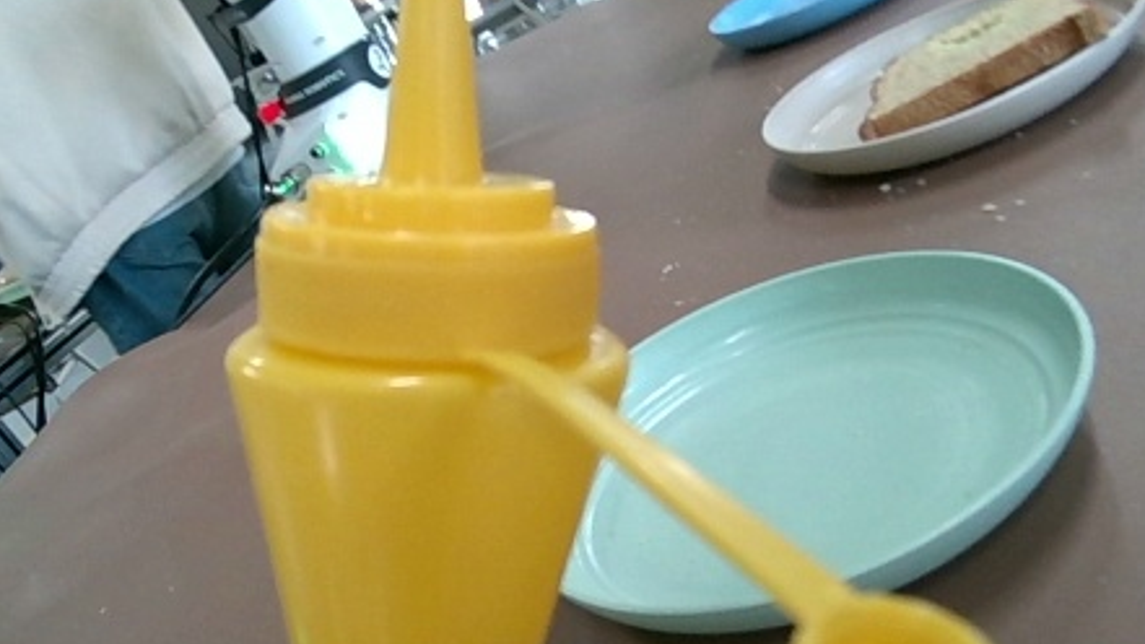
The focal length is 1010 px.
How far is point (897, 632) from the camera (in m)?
0.072
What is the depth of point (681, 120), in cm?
79.0
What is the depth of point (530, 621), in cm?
10.6
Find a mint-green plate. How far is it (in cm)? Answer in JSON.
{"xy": [884, 401], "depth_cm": 35.4}
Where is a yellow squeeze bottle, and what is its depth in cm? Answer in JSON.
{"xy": [421, 486], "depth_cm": 9.4}
